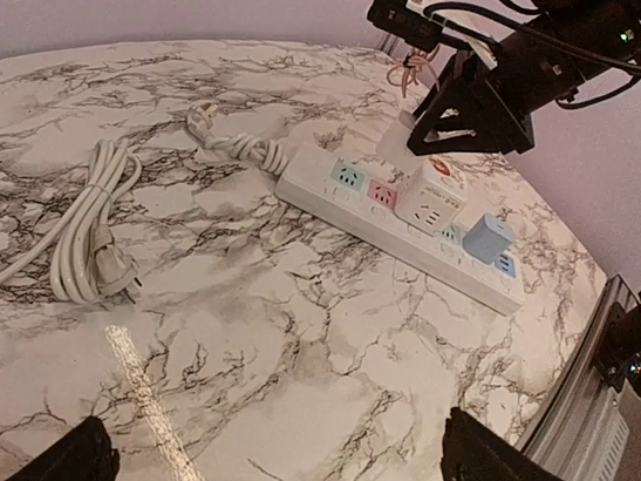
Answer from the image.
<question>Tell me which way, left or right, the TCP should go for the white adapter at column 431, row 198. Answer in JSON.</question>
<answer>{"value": "right"}</answer>
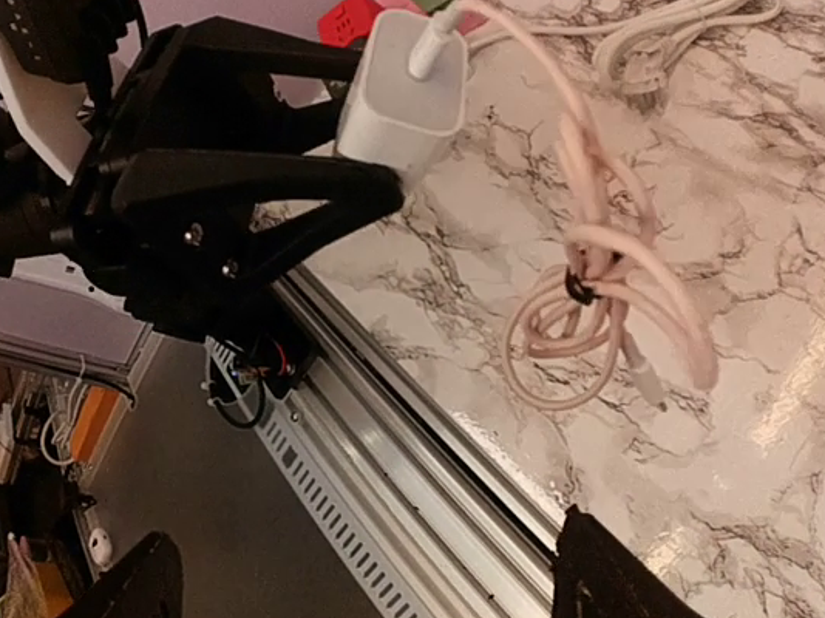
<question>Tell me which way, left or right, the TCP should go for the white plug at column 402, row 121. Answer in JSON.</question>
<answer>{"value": "right"}</answer>
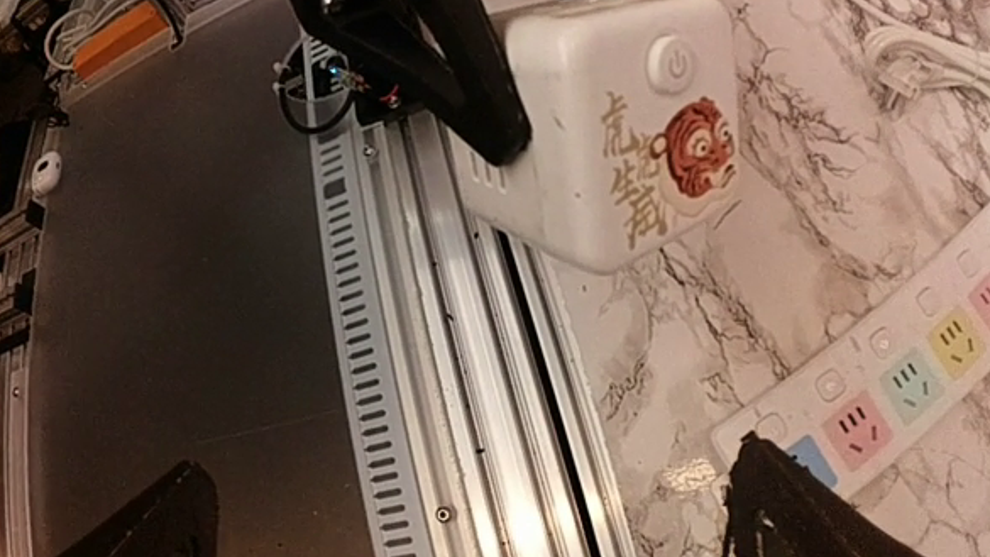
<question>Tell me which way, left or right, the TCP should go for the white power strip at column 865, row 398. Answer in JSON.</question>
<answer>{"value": "right"}</answer>
